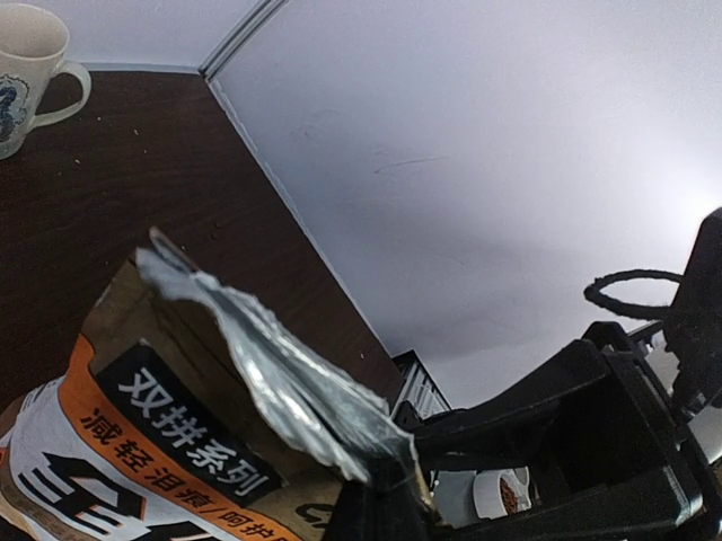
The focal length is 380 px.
Query: Find the distance between the bag at (169, 428) and the camera. I need it in centimeters. Roughly is fine.
Result: approximately 9 centimeters
Query: Checking: how far is pixel (235, 99) from my camera right now? I need it in centimeters. Roughly is fine.
Result: approximately 65 centimeters
Query: What's the additional depth of pixel (253, 124) compared with pixel (566, 460)? I need it in centimeters. Roughly is fine.
Result: approximately 53 centimeters
Query: How far does pixel (160, 419) lie from the point of view of this shot? I need it in centimeters. Roughly is fine.
Result: approximately 9 centimeters
Query: distance from camera to pixel (227, 442)? I need it in centimeters. Roughly is fine.
Result: approximately 9 centimeters
Query: Seen from the camera, which is farther off, pixel (203, 191) or pixel (510, 223)?
Result: pixel (510, 223)
Query: Estimate how far the bag at (169, 428) lies from pixel (235, 99) in the physical scene. I need it in centimeters. Roughly is fine.
Result: approximately 72 centimeters
